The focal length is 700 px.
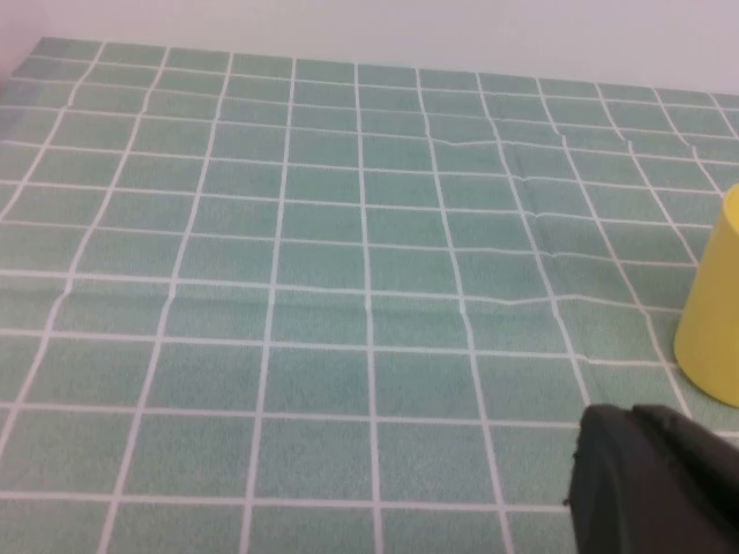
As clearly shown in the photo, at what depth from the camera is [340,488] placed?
0.28m

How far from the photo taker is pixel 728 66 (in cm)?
60.0

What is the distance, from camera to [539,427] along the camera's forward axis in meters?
0.31

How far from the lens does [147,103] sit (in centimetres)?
52.7

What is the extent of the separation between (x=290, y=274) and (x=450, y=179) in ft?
0.48

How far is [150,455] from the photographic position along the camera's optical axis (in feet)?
0.94

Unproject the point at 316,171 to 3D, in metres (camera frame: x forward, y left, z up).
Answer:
(0.466, 0.030, 0.077)

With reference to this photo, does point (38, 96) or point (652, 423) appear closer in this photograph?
point (652, 423)

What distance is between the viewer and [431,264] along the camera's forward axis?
15.48 inches

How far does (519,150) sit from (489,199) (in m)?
0.07

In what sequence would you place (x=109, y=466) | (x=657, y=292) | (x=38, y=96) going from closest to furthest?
(x=109, y=466)
(x=657, y=292)
(x=38, y=96)

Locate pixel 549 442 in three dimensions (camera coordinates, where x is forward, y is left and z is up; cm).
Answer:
(30.2, -8.0, -6.7)

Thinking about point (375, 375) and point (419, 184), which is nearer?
point (375, 375)

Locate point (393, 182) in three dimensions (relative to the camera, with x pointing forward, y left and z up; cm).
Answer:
(46.1, -2.0, 6.8)

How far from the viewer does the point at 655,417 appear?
4.25 inches

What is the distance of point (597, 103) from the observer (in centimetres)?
56.9

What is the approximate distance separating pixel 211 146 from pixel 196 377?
0.22 meters

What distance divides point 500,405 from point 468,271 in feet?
0.32

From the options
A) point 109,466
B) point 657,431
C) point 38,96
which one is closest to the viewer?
point 657,431

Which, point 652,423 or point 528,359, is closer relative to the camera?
point 652,423

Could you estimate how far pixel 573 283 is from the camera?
386 millimetres

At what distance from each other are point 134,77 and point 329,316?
0.32 m

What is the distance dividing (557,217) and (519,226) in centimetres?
2.8
